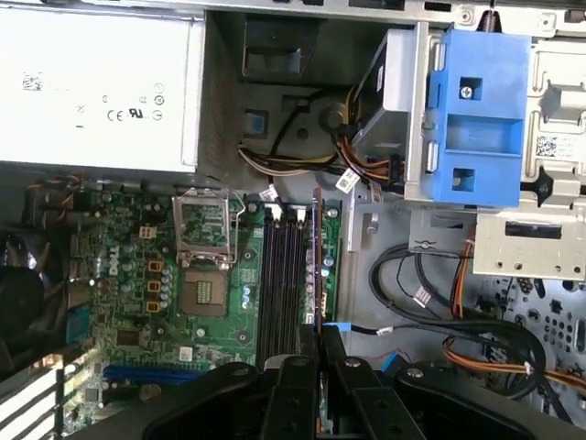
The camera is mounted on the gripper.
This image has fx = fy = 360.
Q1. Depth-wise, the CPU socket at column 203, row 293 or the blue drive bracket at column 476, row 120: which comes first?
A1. the blue drive bracket

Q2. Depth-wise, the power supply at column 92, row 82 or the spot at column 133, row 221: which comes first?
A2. the power supply at column 92, row 82

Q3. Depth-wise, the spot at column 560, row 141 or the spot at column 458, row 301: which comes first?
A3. the spot at column 560, row 141

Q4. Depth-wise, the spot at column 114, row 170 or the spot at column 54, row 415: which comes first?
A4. the spot at column 114, row 170

